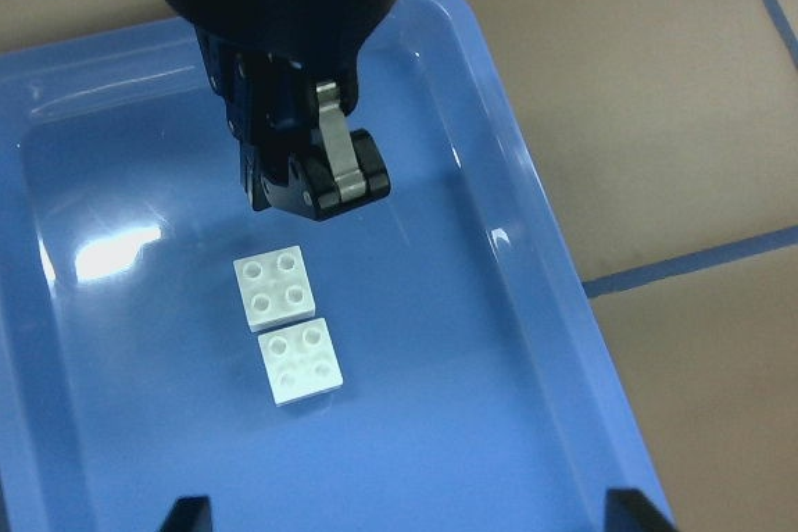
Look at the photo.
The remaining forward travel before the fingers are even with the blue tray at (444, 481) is 139 mm.
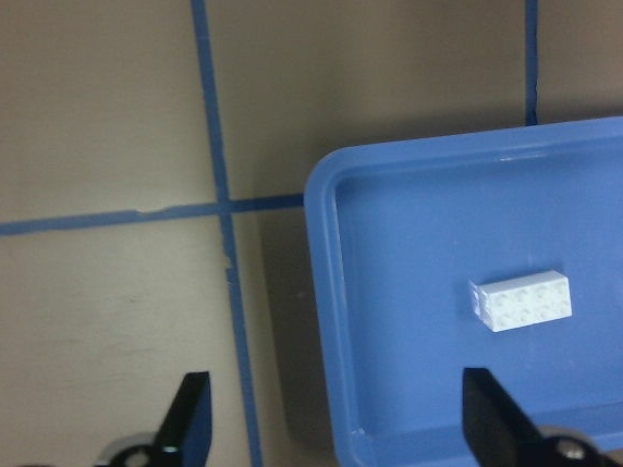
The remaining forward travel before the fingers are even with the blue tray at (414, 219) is 239 mm.
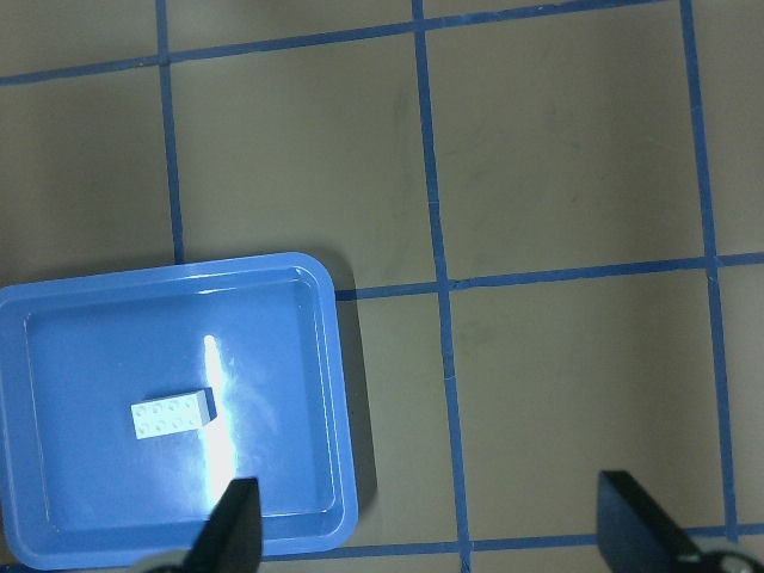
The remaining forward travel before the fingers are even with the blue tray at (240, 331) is 364 mm.
